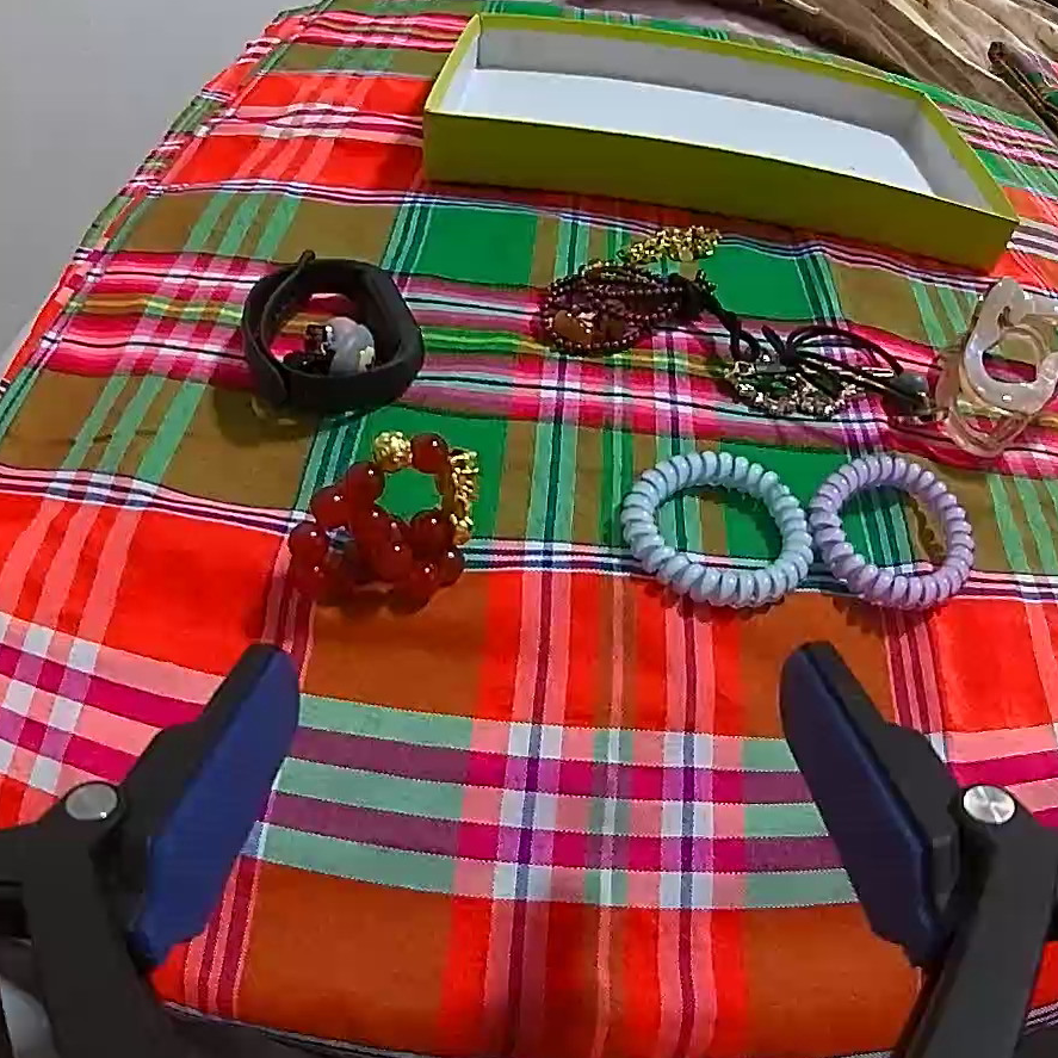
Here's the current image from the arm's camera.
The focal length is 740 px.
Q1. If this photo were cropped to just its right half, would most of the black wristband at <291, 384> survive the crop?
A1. no

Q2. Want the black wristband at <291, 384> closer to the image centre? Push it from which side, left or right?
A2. left

